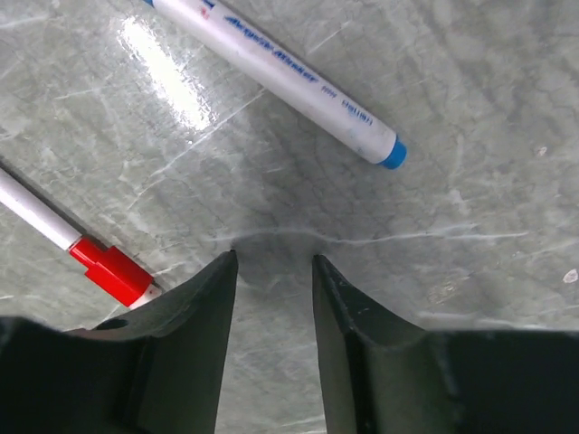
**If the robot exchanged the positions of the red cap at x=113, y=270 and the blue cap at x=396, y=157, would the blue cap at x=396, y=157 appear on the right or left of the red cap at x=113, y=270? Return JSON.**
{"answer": "left"}

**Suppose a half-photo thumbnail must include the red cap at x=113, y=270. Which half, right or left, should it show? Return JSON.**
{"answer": "left"}

